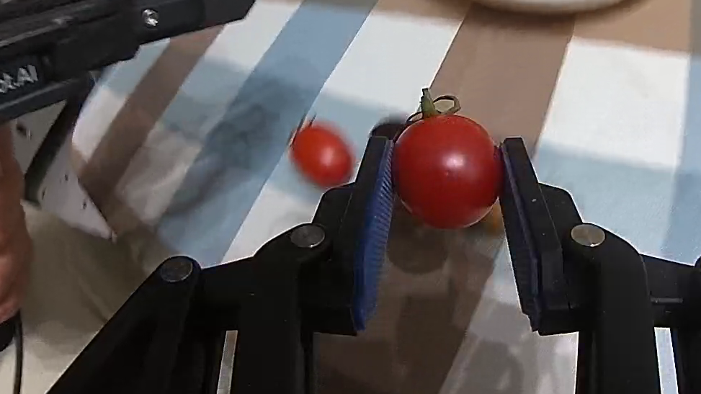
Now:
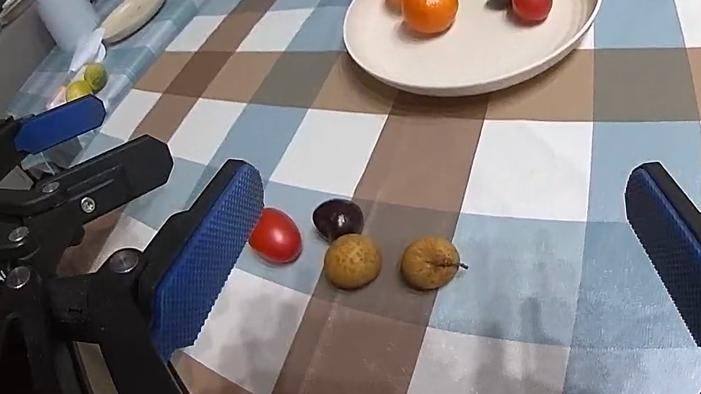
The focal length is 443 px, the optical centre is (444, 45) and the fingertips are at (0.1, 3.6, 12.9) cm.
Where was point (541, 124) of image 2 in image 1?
[633, 53]
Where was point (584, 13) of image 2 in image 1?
out of view
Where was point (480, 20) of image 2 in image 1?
out of view
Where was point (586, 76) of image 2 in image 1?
[681, 6]
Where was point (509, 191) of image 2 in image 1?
[595, 125]
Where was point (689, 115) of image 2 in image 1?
out of view
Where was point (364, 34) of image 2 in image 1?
out of view
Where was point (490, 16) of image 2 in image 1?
out of view
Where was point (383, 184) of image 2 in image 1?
[452, 103]
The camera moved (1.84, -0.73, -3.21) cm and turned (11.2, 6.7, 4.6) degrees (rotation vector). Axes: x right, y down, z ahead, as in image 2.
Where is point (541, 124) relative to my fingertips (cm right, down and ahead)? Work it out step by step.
Match in image 1: (633, 53)
Lens distortion: too large to triangulate
Estimated depth ≈ 26.6 cm
Right of the camera ≈ 6.0 cm
Down from the camera ≈ 4.9 cm
Offset = (right, down, depth) - fingertips = (6.0, 4.9, 26.6) - (0.1, 3.6, 12.9) = (5.9, 1.3, 13.7) cm
Between the fingers? no
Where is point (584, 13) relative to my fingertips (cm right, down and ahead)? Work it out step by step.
Match in image 1: out of view, so can't triangulate
Estimated depth ≈ 32.3 cm
Right of the camera ≈ 10.6 cm
Down from the camera ≈ -2.4 cm
Offset = (right, down, depth) - fingertips = (10.6, -2.4, 32.3) - (0.1, 3.6, 12.9) = (10.5, -6.0, 19.4) cm
Between the fingers? no
